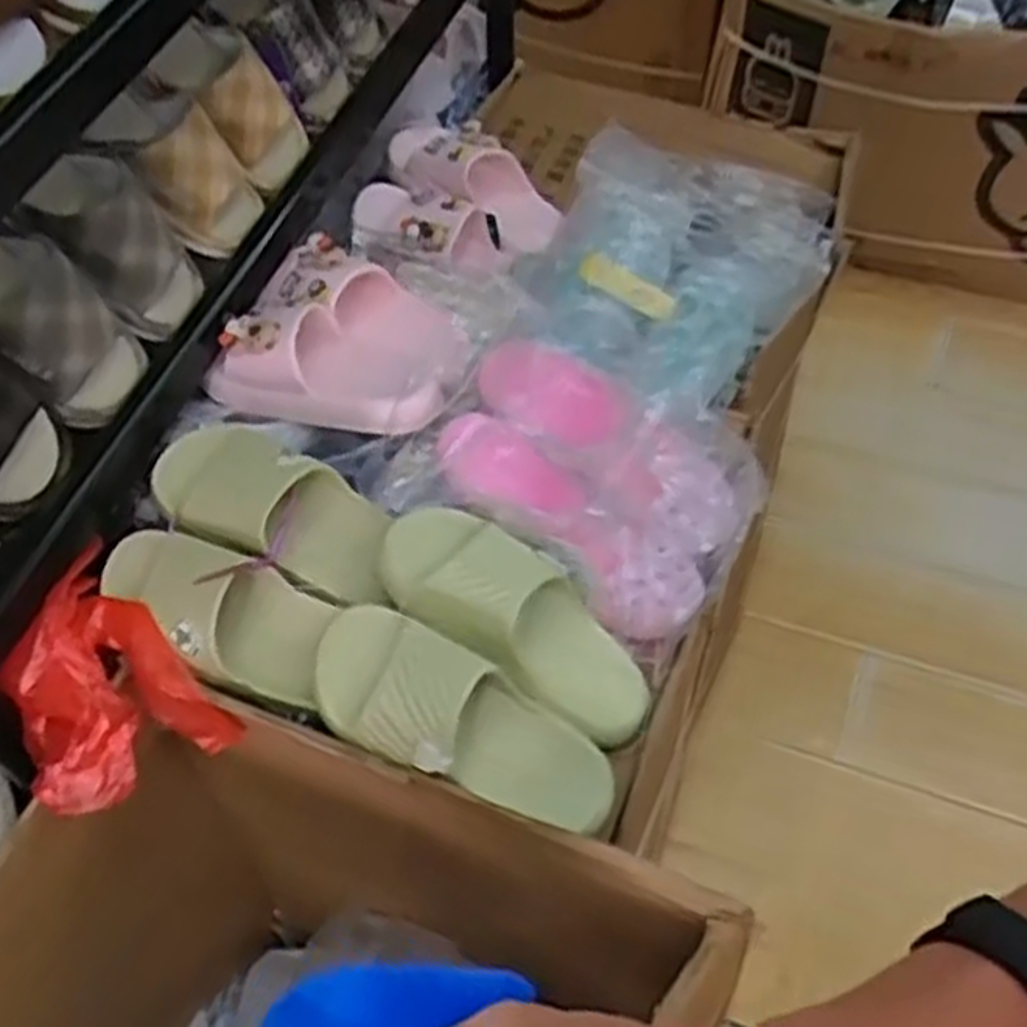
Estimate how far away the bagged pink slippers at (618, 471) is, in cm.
90.1
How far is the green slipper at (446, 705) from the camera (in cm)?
78.4
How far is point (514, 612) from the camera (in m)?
0.805
